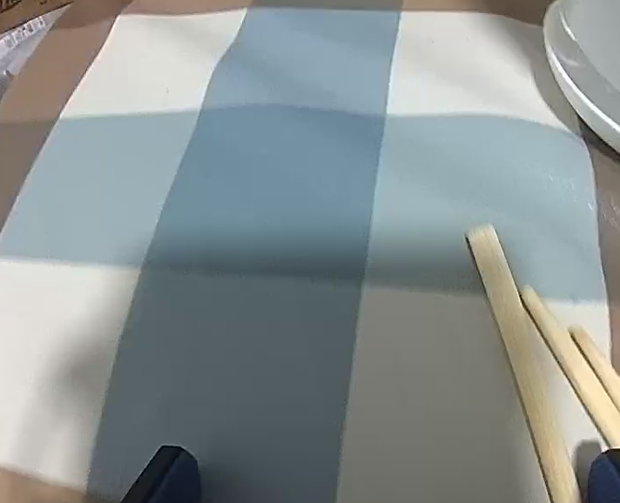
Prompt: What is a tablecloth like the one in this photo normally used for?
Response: Covering and protecting a table

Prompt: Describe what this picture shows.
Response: A few pale wooden sticks lie on a blue, white and brown checked cloth, with part of a white object at the top right and dark gripper tips at the bottom edge.

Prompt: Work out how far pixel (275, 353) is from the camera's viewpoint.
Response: 13.0 cm.

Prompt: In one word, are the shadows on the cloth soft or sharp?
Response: Soft

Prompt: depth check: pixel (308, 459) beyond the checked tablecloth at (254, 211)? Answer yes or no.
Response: No.

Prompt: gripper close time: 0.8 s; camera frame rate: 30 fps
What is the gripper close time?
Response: 0.8 s

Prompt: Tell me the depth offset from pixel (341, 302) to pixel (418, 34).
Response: 5.3 cm.

